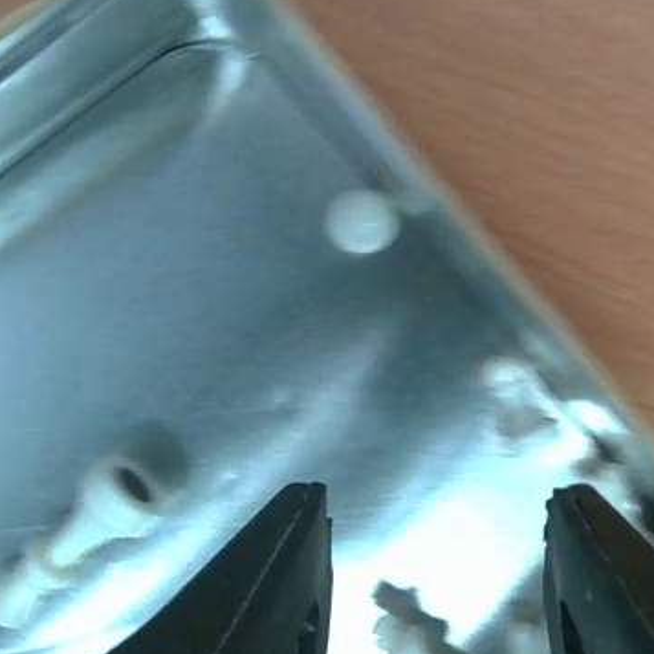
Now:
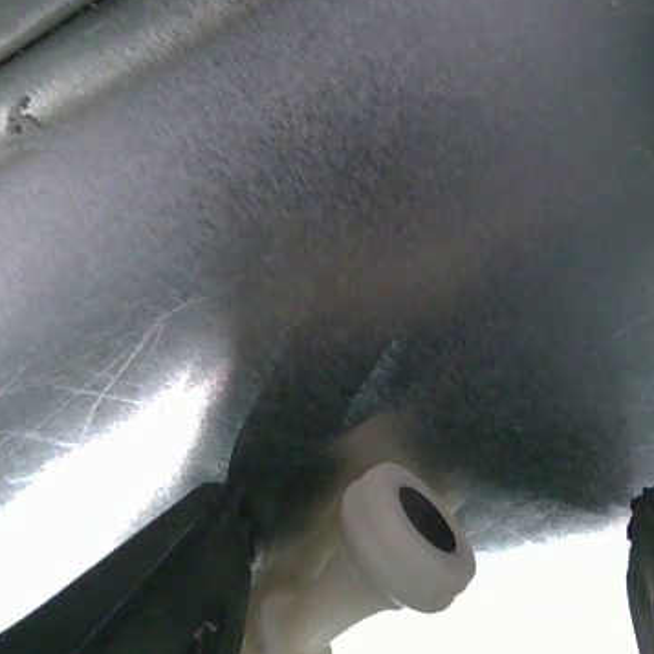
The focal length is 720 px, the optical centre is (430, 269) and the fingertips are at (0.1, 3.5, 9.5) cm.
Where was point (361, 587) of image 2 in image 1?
[89, 522]
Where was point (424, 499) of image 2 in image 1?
[130, 471]
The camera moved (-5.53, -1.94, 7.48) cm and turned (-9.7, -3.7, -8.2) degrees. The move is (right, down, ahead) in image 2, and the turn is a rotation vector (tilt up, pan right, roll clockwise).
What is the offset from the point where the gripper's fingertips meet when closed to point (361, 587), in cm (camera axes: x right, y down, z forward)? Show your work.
Match in image 1: (89, 522)
Lens distortion: small
Corrected for the turn = (89, 522) rotated by (9.7, 3.7, 8.2) degrees = (134, 343)
Parallax in y = 343 − 587 = -244 px
Pixels from centre = 343 − 269 = 74 px
Depth = (focal length × move down − pixels from centre × move ahead) ÷ parallax = (720 × (-1.94) − 74 × 7.48) ÷ (-244) = (-1396.8 − 553.52) ÷ (-244) = -1950.32 ÷ (-244) = 8.0 cm
Right of the camera = (x − centre x) × depth ÷ focal length = (361 − 430) × 8.0 ÷ 720 = -0.8 cm
Down from the camera = (y − centre y) × depth ÷ focal length = (587 − 269) × 8.0 ÷ 720 = 3.5 cm
Offset = (right, down, depth) − fingertips = (-0.8, 3.5, 8.0) − (0.1, 3.5, 9.5) = (-0.9, 0.0, -1.5) cm
Would closing now pinch that exact spot? yes
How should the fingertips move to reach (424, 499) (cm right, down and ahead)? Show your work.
Match in image 1: (130, 471)
Lens distortion: small
Corrected for the turn = (130, 471) rotated by (9.7, 3.7, 8.2) degrees = (175, 303)
Parallax in x = 175 − 424 = -249 px
Pixels from centre = 175 − 430 = -255 px
Depth = (focal length × move right − pixels from centre × move ahead) ÷ parallax = (720 × (-5.53) − (-255) × 7.48) ÷ (-249) = (-3981.6 − (-1907.4)) ÷ (-249) = -2074.2 ÷ (-249) = 8.3 cm
Right of the camera = (x − centre x) × depth ÷ focal length = (424 − 430) × 8.3 ÷ 720 = -0.1 cm
Down from the camera = (y − centre y) × depth ÷ focal length = (499 − 269) × 8.3 ÷ 720 = 2.7 cm
Offset = (right, down, depth) − fingertips = (-0.1, 2.7, 8.3) − (0.1, 3.5, 9.5) = (-0.2, -0.8, -1.2) cm
Would closing now pinch that exact spot? maybe
